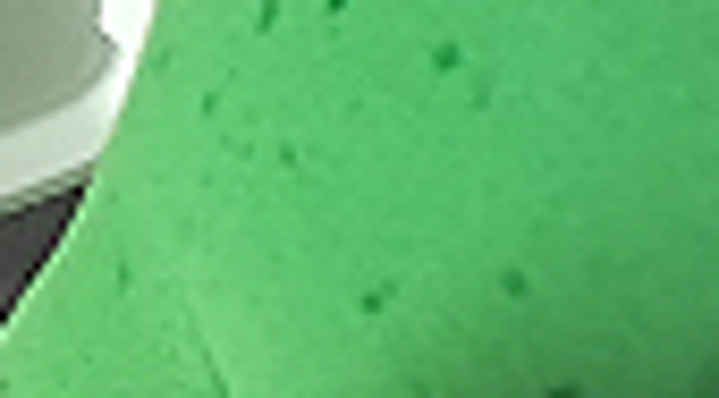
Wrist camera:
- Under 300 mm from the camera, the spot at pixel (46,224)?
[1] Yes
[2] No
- 2
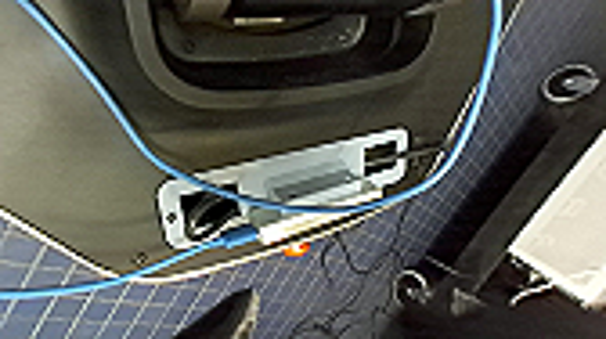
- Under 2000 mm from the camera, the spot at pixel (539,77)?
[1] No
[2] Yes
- 2
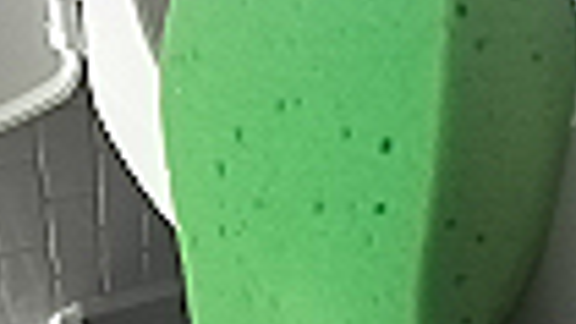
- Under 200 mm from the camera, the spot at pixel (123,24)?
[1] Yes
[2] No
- 2
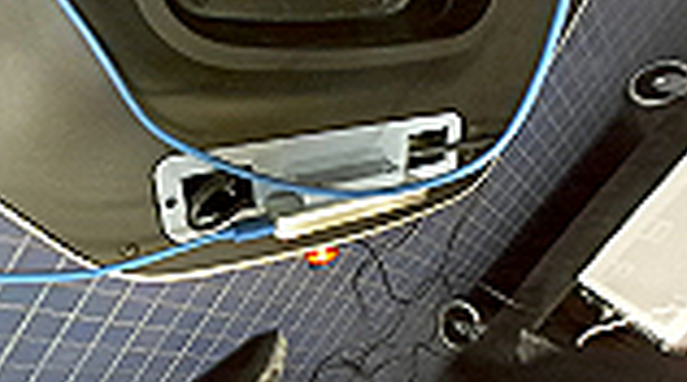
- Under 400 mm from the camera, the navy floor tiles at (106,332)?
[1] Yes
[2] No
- 2
